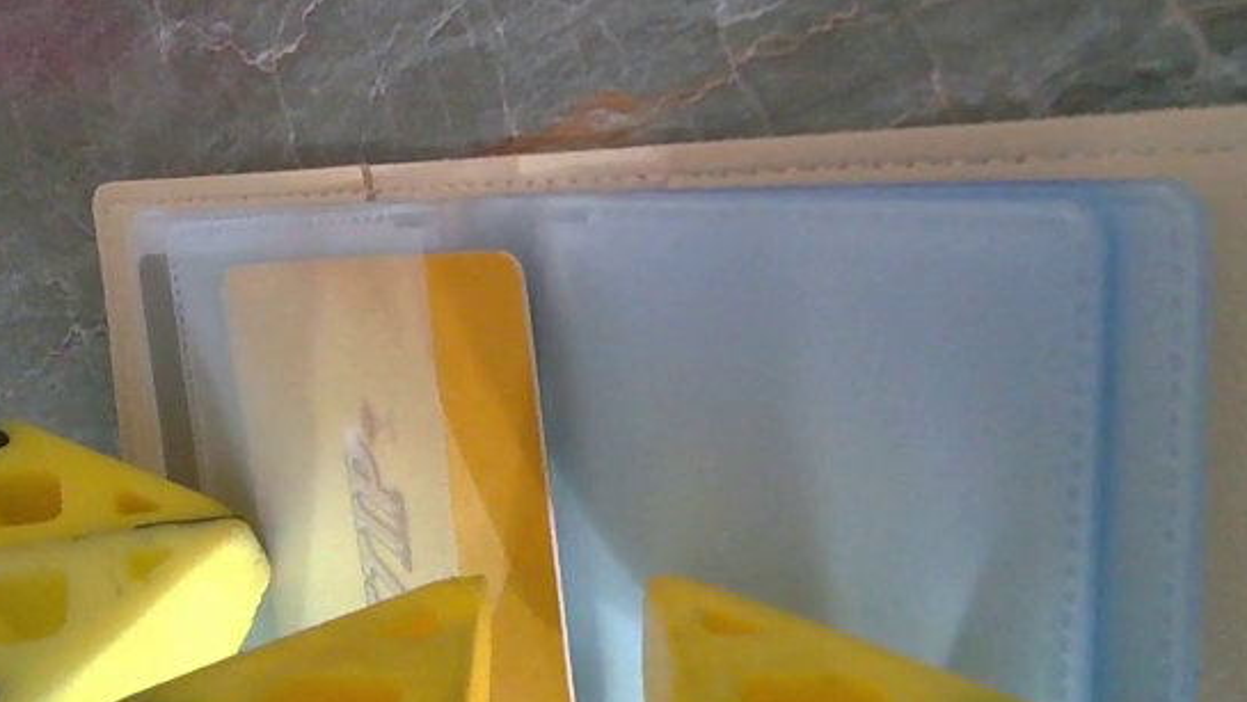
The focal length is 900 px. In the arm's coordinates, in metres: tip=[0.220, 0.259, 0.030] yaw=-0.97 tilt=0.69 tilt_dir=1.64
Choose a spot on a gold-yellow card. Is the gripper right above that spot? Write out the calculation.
Gold-yellow card: pixel (387, 380)
Spot straight below the gripper: (615, 588)
Offset right in the image ≈ -0.032 m
Offset up in the image ≈ 0.020 m
Image right, in the arm's axes = (cos(yaw), sin(yaw)) = (cos(-0.97), sin(-0.97)) = (0.565, -0.825)
Image up, in the arm's axes = (-sin(yaw), cos(yaw)) = (0.825, 0.565)
Move = offset right × image right + offset up × image up = -0.032 × (0.565, -0.825) + 0.020 × (0.825, 0.565) = (-0.002, 0.038) m
Goal = tip + move = (0.220, 0.259) + (-0.002, 0.038) = (0.218, 0.297) m
Distance to move = √((-0.002)² + 0.038²) = 0.038 m
Lined up (within 0.02 m)? 0.038 ≥ 0.02, so no
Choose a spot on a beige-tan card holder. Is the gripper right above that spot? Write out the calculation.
Beige-tan card holder: pixel (1227, 152)
Spot straight below the gripper: (615, 588)
Offset right in the image ≈ 0.052 m
Offset up in the image ≈ 0.048 m
Image right, in the arm's axes = (cos(yaw), sin(yaw)) = (cos(-0.97), sin(-0.97)) = (0.565, -0.825)
Image up, in the arm's axes = (-sin(yaw), cos(yaw)) = (0.825, 0.565)
Move = offset right × image right + offset up × image up = 0.052 × (0.565, -0.825) + 0.048 × (0.825, 0.565) = (0.069, -0.016) m
Goal = tip + move = (0.220, 0.259) + (0.069, -0.016) = (0.289, 0.243) m
Distance to move = √(0.069² + (-0.016)²) = 0.071 m
Lined up (within 0.02 m)? 0.071 ≥ 0.02, so no
